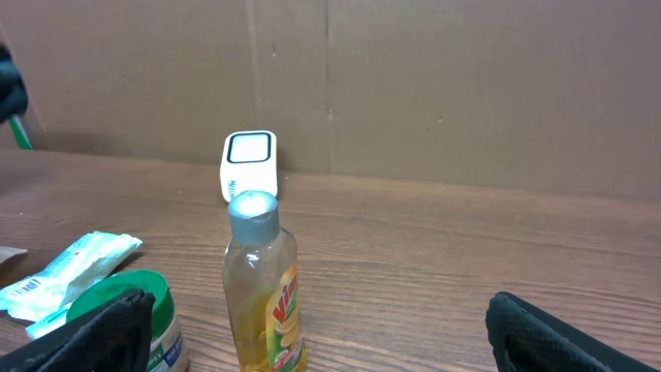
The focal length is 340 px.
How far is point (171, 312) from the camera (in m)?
0.255
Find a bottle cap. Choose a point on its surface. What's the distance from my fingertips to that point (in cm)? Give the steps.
Where the fingertips would meet: at (326, 307), depth ≈ 9.5 cm
Bottle cap: at (253, 205), depth ≈ 20.6 cm
Ahead = object depth - fingertip depth = 20.6 - 9.5 = 11.1 cm
Right of the fingertips ≈ -4.5 cm
Down from the fingertips ≈ -2.2 cm
Straight-line distance = sqrt(ahead^2 + right^2 + down^2) = sqrt(11.1^2 + (-4.5)^2 + (-2.2)^2) = 12.2 cm
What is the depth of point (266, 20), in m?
0.572
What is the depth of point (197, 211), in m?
0.536
